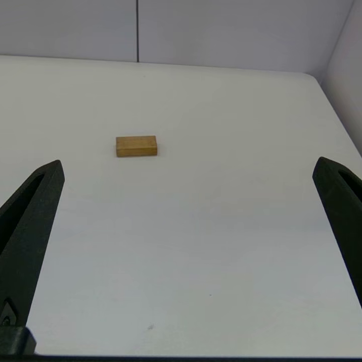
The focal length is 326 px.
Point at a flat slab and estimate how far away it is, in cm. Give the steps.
Pixel: (136, 146)
Edge pixels: (115, 147), (157, 145)
Size in the image = sqrt((157 - 115)**2 + (147 - 145)**2) = 42 px
Real size ~ 5.8 cm
Depth = focal length * real size / size in the image = 326 * 5.8 / 42 = 45.0 cm
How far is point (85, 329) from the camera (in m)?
0.284
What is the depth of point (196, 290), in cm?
31.2
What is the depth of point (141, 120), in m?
0.518
